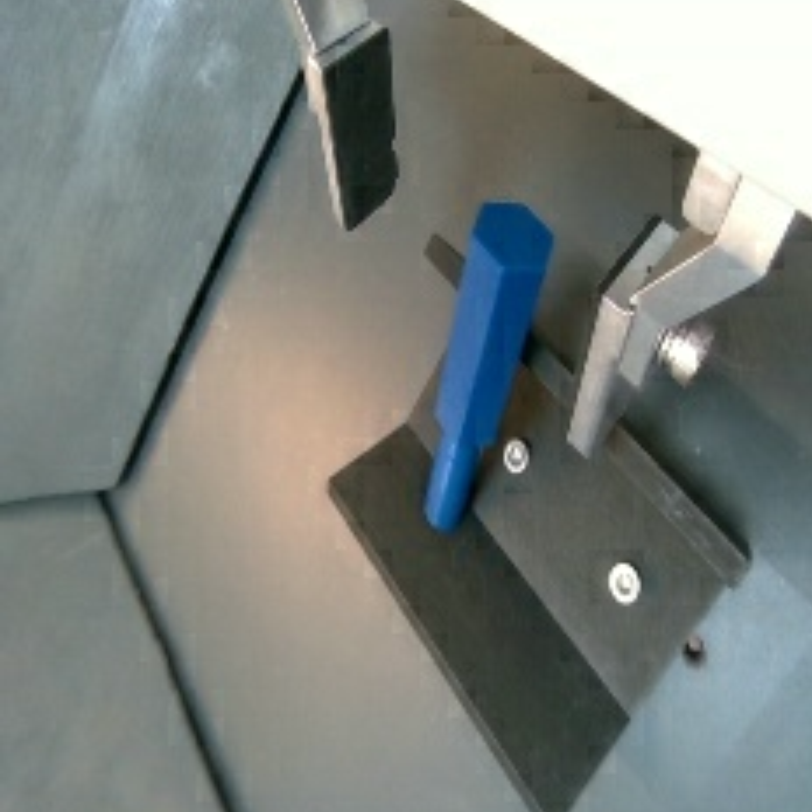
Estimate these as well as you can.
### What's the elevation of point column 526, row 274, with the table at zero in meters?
0.081 m

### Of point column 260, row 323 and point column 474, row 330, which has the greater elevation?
Point column 474, row 330

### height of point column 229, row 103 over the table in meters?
0.023 m

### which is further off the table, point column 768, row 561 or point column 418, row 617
Point column 418, row 617

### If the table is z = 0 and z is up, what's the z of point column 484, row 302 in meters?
0.080 m

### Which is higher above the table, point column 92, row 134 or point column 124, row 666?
Point column 92, row 134

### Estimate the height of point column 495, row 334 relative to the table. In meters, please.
0.074 m

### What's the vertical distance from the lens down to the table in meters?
0.204 m

